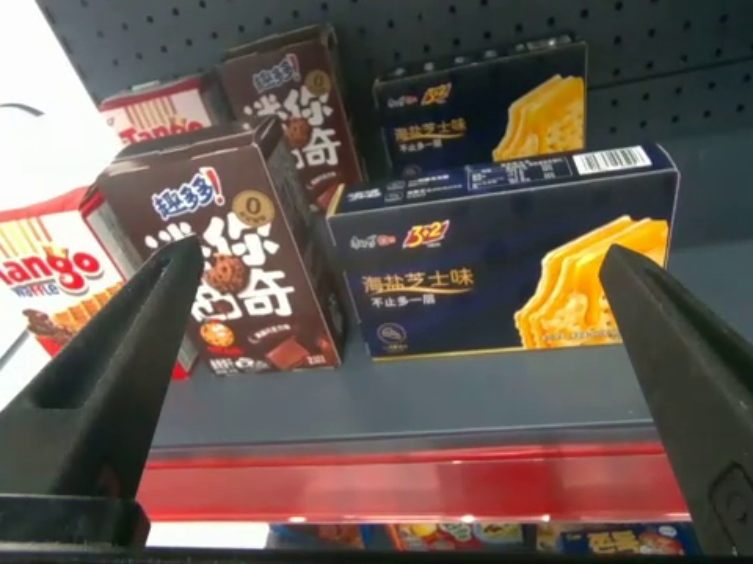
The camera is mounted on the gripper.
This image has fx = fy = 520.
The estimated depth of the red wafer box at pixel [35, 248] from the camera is 27.9 centimeters.
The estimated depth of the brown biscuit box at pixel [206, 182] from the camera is 24.3 centimeters.
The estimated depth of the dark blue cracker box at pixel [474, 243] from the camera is 25.3 centimeters.
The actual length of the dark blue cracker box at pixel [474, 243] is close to 15.5 centimeters.
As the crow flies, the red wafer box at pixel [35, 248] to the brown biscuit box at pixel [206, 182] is 11.4 centimeters.
